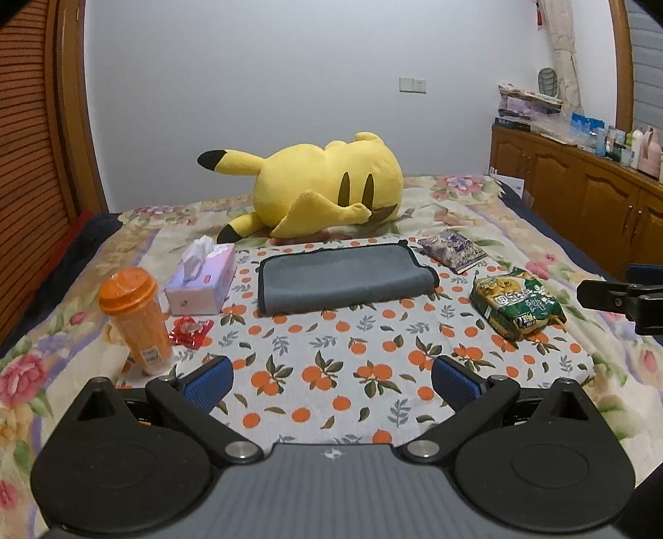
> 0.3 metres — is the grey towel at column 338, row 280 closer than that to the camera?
No.
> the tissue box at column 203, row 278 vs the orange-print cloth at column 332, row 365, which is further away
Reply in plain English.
Depth comparison of the tissue box at column 203, row 278 and the orange-print cloth at column 332, row 365: the farther is the tissue box.
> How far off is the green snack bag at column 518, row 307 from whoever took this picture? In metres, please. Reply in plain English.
Measured from the camera, the green snack bag at column 518, row 307 is 0.418 metres away.
